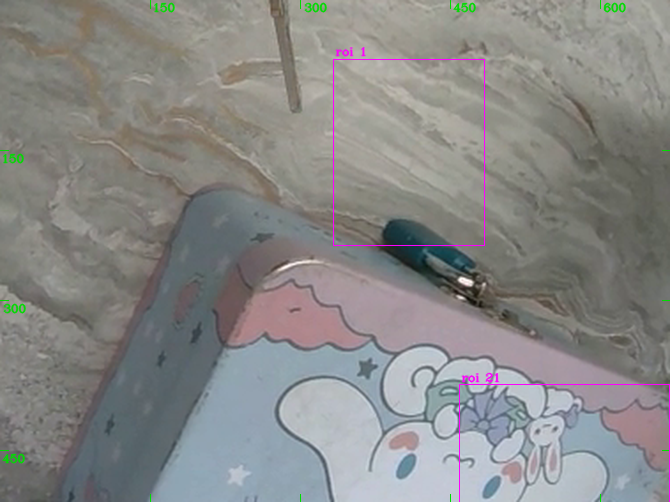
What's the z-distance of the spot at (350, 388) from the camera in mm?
Approximately 177 mm
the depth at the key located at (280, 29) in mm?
Approximately 207 mm
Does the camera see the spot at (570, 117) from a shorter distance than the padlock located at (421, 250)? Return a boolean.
False
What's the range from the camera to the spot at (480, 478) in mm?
Approximately 209 mm
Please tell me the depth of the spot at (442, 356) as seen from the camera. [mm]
Approximately 186 mm
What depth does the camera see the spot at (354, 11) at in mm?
Approximately 220 mm
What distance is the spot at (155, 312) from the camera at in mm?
Approximately 208 mm
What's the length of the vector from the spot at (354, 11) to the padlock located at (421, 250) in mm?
Approximately 80 mm
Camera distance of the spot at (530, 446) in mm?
Approximately 213 mm
